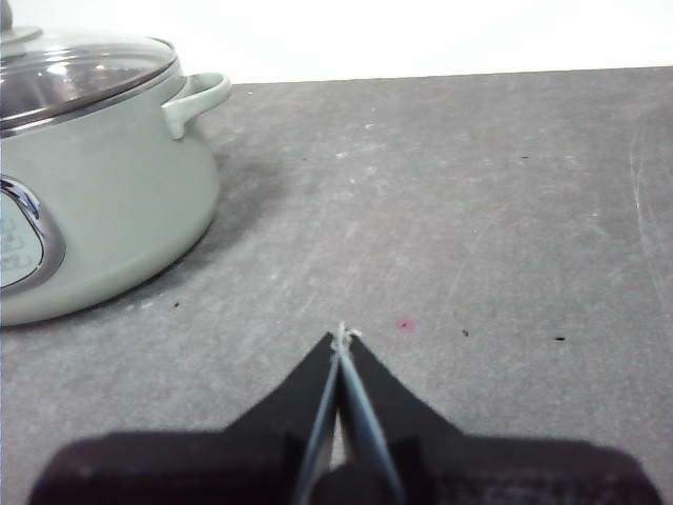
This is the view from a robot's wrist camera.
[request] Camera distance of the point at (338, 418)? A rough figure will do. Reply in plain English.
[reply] About 133 mm.
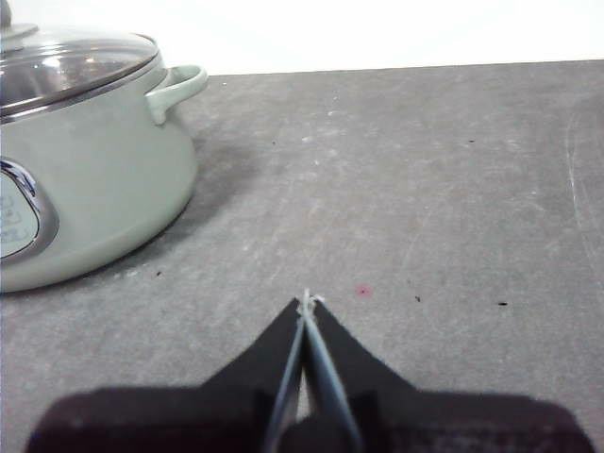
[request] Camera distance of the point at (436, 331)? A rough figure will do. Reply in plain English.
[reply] About 261 mm.
